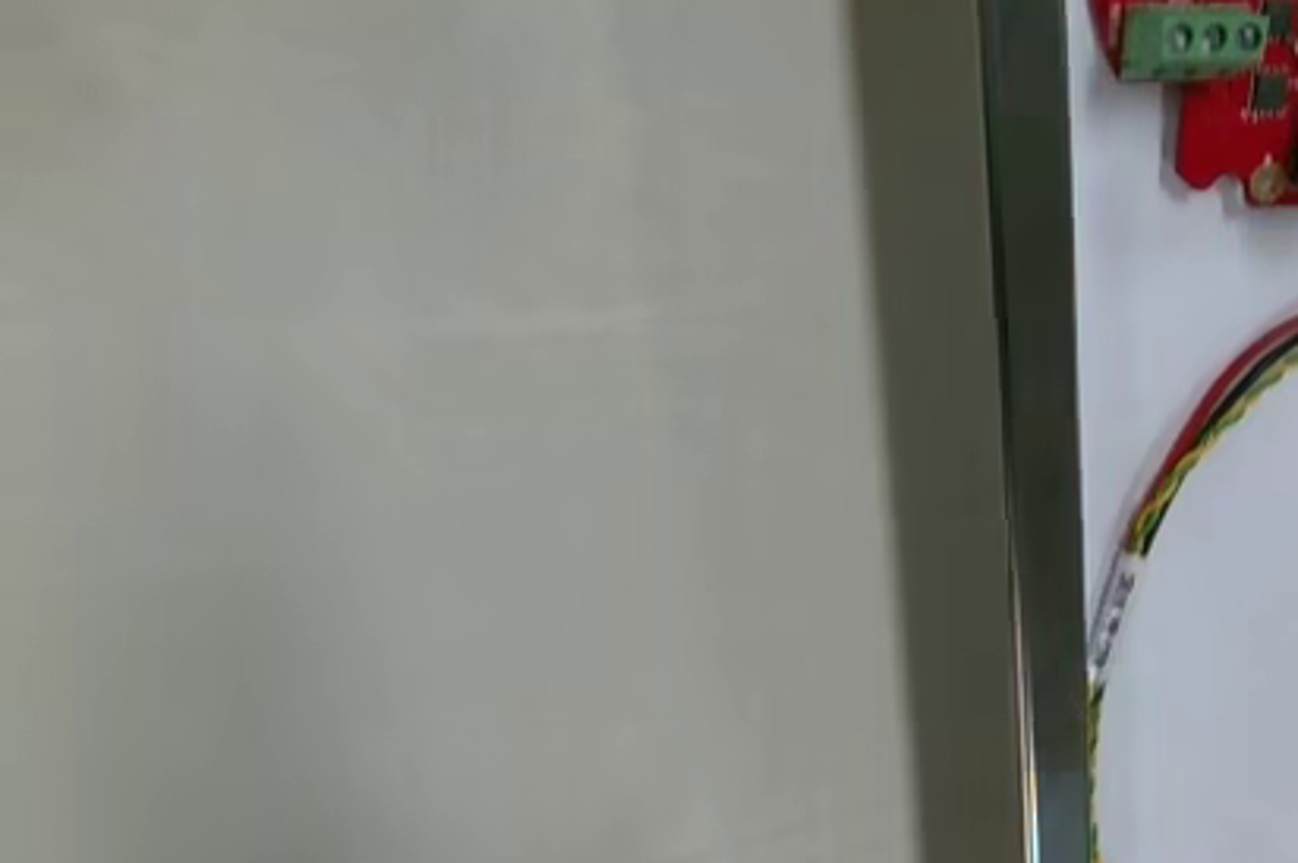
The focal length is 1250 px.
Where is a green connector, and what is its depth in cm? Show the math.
Pixel: (1151, 39)
Opposite edges: (1192, 4), (1192, 77)
Size in pixels = 77 − 4 = 73 px
Physical size ≈ 1.0 cm
Distance from the camera = focal length × physical size ÷ size in pixels = 1250 × 1.0 ÷ 73 = 17.1 cm
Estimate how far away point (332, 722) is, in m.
0.19
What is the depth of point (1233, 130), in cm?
19.4
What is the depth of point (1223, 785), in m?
0.24
